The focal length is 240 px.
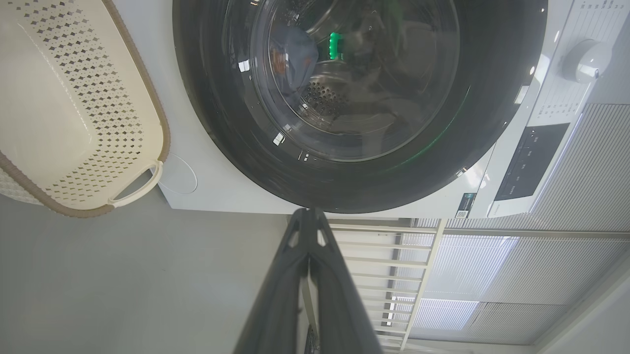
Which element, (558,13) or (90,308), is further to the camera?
(90,308)

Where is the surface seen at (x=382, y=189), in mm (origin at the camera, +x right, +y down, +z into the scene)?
(116, 30, 409)

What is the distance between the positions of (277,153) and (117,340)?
0.474 metres

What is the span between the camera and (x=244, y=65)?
0.352 meters

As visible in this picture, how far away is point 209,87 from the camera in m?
0.346

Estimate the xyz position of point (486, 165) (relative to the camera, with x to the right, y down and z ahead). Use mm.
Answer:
(293, -11, 404)

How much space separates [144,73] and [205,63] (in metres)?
0.130

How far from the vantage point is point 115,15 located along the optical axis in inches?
12.78

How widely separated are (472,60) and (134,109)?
0.520 m

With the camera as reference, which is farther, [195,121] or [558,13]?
[195,121]

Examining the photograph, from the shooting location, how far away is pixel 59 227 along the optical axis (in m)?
0.356

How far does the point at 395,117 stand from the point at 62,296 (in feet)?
1.970

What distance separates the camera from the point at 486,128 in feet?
1.085

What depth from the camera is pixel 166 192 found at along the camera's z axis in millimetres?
541

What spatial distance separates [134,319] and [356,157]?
0.556 meters

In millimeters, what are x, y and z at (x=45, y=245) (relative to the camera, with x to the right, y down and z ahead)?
(-399, 108, 336)

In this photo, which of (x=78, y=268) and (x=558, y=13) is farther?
(x=78, y=268)

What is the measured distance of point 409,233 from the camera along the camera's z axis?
1.590m

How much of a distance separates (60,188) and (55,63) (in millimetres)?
196

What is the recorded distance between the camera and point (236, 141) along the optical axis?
38.5 centimetres

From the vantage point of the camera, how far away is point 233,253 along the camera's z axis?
2.961 feet
